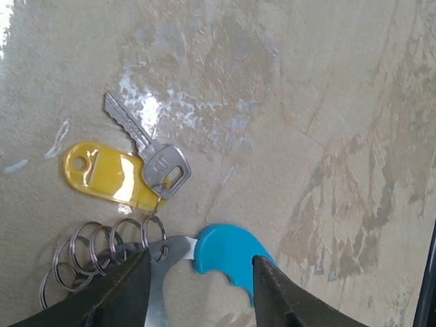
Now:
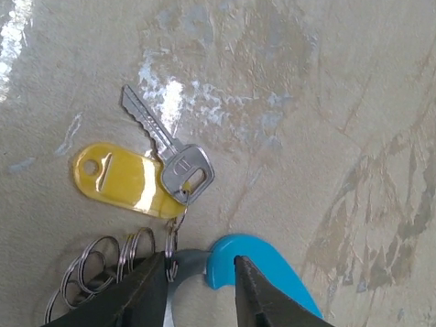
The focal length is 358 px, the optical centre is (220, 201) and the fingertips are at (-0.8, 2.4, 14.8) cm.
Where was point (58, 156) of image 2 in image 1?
[48, 158]
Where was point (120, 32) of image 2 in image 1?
[102, 48]
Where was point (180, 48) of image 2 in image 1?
[156, 60]
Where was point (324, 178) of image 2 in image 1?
[291, 175]
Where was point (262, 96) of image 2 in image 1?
[231, 102]
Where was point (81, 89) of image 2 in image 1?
[69, 98]
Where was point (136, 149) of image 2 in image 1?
[119, 150]
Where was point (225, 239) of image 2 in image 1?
[209, 229]
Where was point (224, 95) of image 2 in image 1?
[197, 102]
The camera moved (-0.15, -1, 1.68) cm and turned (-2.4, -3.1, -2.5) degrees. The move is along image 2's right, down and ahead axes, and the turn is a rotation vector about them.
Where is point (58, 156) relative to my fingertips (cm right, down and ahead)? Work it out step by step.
Match in image 1: (48, 158)
Lens distortion: small
Corrected for the turn = (48, 158) rotated by (2.4, 3.1, 2.5) degrees = (73, 137)
Shift in y = 137 - 156 = -19 px
Pixels from centre = 137 - 201 = -64 px
Depth = (focal length · move down - pixels from centre · move ahead) / shift = (358 · (-1) - (-64) · 1.68) / (-19) = (-358 - (-107.52)) / (-19) = -250.48 / (-19) = 13.2 cm
Right of the camera = (x - centre x) · depth / focal length = (58 - 220) · 13.2 / 358 = -6.0 cm
Down from the camera = (y - centre y) · depth / focal length = (156 - 201) · 13.2 / 358 = -1.7 cm
Offset = (right, down, depth) - fingertips = (-6.0, -1.7, 13.2) - (-0.8, 2.4, 14.8) = (-5.2, -4.1, -1.6) cm
Between the fingers? no
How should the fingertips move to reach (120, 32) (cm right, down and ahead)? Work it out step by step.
Match in image 1: (102, 48)
Lens distortion: small
Corrected for the turn = (102, 48) rotated by (2.4, 3.1, 2.5) degrees = (128, 28)
Shift in x = 128 - 120 = 8 px, too small to triangulate
Estimated depth ≈ 13.3 cm
Right of the camera = (x - centre x) · depth / focal length = (120 - 220) · 13.3 / 358 = -3.7 cm
Down from the camera = (y - centre y) · depth / focal length = (32 - 201) · 13.3 / 358 = -6.3 cm
Offset = (right, down, depth) - fingertips = (-3.7, -6.3, 13.3) - (-0.8, 2.4, 14.8) = (-2.9, -8.7, -1.5) cm
Between the fingers? no
